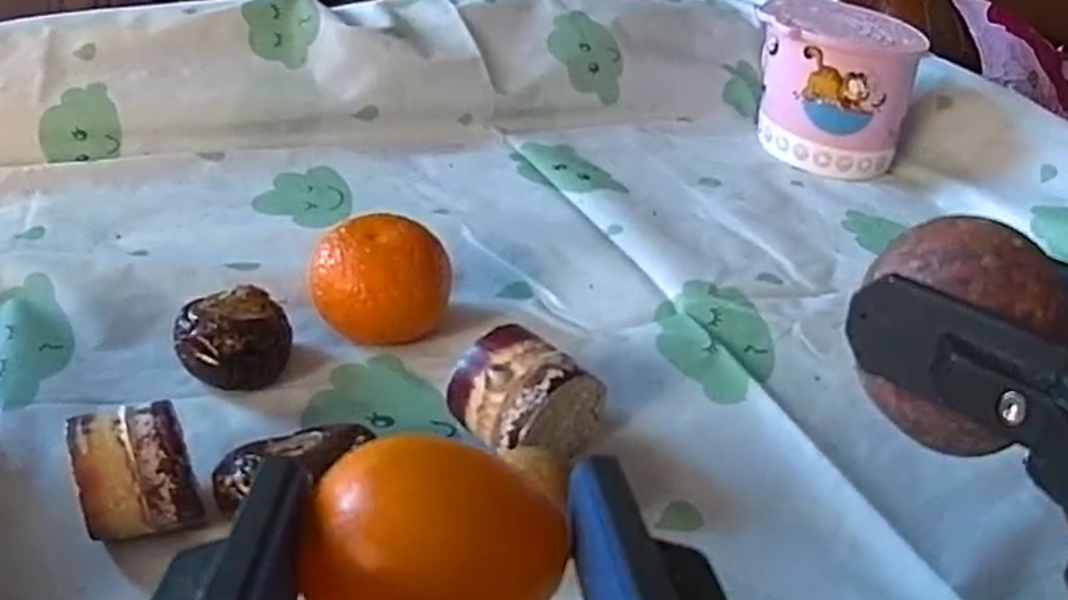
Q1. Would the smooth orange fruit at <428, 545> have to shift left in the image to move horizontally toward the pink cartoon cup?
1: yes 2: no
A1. 2

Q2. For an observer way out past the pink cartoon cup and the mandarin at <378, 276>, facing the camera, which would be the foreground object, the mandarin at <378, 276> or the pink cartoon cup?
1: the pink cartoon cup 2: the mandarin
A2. 1

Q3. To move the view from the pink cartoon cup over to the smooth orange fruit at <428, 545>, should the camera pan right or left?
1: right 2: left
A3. 2

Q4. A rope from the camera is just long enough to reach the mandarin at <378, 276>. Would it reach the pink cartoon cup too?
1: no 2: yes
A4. 1

